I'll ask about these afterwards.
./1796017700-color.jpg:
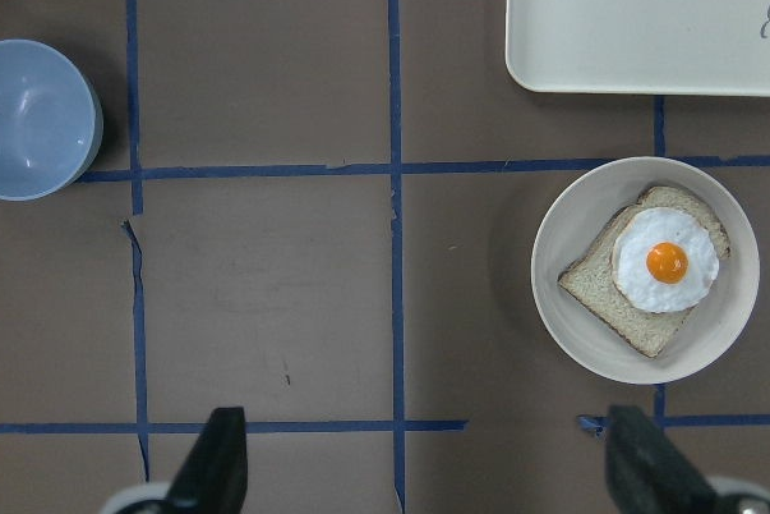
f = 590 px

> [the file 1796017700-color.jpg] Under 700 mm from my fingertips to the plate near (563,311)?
Yes
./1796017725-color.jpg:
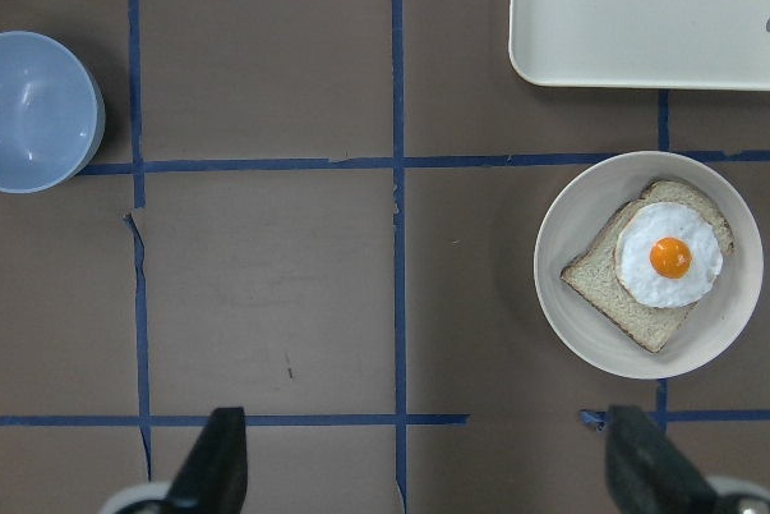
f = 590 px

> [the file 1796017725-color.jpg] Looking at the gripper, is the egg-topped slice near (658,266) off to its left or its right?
Right, no doubt.
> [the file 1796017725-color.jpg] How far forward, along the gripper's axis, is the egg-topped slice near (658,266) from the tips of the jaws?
348 mm along the approach axis.
